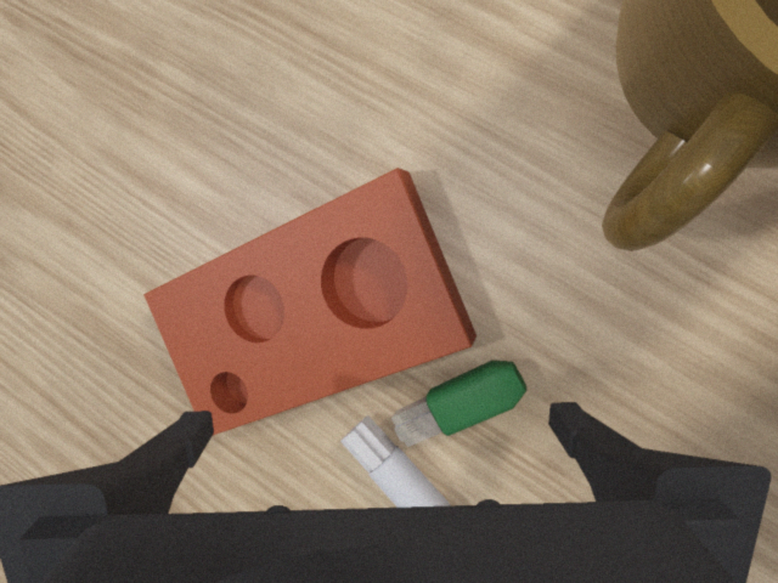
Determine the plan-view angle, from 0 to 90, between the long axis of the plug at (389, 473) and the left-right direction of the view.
Roughly 45 degrees

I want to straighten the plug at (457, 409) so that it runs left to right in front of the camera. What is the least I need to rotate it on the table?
Roughly 31 degrees

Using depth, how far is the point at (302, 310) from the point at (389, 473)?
Roughly 0.06 m

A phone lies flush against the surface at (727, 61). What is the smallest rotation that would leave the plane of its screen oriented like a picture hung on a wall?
Roughly 0 degrees

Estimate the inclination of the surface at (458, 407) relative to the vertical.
Roughly 90 degrees

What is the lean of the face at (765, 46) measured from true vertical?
Roughly 90 degrees

